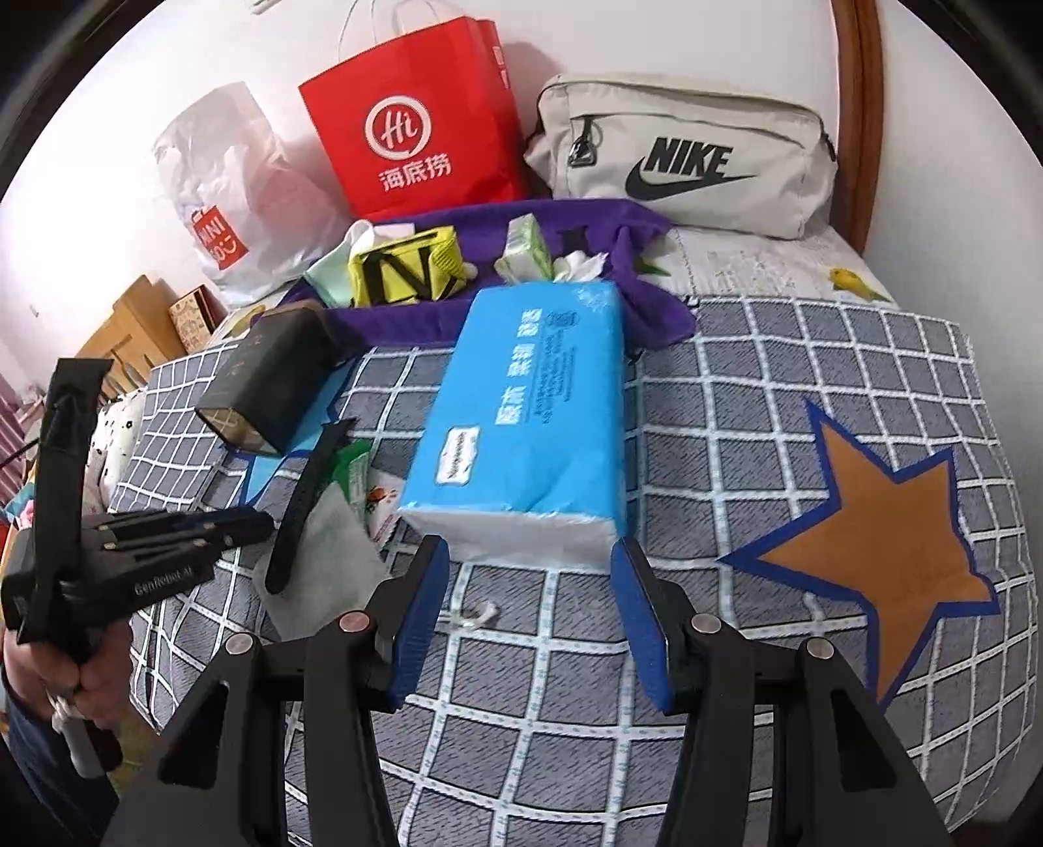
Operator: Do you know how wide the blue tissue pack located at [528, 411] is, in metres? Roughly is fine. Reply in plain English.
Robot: The real-world width of the blue tissue pack located at [528, 411] is close to 0.09 metres.
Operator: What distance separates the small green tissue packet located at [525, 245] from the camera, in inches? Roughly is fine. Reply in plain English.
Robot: In camera coordinates, the small green tissue packet located at [525, 245] has a depth of 10 inches.
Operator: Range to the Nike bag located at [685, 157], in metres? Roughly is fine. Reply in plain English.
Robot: Seen from the camera, the Nike bag located at [685, 157] lies at a depth of 0.31 metres.
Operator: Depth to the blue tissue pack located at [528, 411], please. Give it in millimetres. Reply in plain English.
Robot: The blue tissue pack located at [528, 411] appears at a camera distance of 167 millimetres.
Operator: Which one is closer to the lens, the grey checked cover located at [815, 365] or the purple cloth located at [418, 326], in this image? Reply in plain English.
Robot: Comparing the grey checked cover located at [815, 365] with the purple cloth located at [418, 326], the nearer to the camera is the grey checked cover.
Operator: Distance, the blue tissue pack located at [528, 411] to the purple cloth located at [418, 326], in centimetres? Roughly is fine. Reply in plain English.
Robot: The distance of the blue tissue pack located at [528, 411] from the purple cloth located at [418, 326] is about 17 centimetres.
